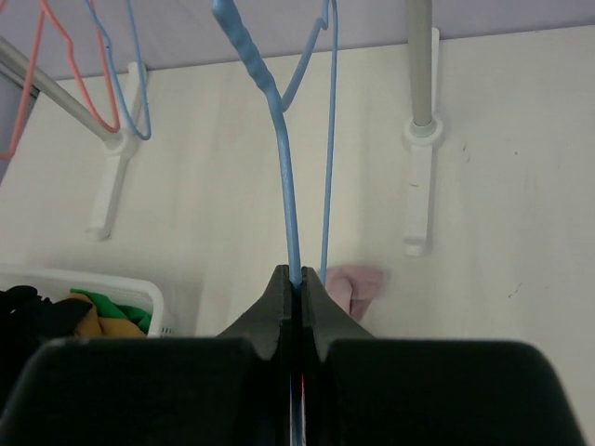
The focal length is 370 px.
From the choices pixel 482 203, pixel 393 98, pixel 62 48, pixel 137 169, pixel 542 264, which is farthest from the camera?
pixel 62 48

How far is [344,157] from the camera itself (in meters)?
0.557

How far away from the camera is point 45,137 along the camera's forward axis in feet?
2.460

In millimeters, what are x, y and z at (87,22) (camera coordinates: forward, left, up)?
(640, 380, 364)

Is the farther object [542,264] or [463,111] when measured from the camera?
[463,111]

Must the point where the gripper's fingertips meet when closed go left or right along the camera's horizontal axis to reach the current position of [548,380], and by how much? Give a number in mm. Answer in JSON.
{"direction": "right", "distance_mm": 23}

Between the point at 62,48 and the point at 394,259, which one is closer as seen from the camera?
the point at 394,259

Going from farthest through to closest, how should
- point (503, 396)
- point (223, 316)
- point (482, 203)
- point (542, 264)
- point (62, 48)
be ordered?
point (62, 48) > point (223, 316) > point (482, 203) > point (542, 264) > point (503, 396)

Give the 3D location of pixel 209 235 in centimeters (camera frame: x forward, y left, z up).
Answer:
(57.0, 14.3, -1.3)

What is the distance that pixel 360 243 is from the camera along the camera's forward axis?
50.4cm

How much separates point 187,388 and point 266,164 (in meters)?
0.571

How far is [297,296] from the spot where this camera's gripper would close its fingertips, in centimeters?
3.8

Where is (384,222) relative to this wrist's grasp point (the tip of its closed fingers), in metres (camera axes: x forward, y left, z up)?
(0.357, -0.117, 0.026)

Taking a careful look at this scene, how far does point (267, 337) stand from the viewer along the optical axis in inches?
3.04

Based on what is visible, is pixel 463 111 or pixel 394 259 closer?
pixel 394 259

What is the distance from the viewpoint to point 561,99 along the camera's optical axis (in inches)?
19.79

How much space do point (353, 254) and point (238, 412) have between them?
0.474m

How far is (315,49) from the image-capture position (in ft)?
2.098

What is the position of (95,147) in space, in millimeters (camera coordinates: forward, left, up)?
(703, 401, 155)

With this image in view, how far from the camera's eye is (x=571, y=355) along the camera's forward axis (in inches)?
15.78

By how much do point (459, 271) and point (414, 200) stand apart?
0.108 meters

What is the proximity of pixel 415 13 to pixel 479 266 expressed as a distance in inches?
11.82

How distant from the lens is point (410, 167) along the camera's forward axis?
19.76 inches

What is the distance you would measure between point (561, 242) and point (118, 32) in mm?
782

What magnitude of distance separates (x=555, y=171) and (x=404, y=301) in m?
0.262

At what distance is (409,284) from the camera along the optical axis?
1.540 feet

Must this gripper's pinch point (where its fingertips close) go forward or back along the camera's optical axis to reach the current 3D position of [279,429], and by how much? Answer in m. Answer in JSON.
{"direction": "back", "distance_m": 0.082}
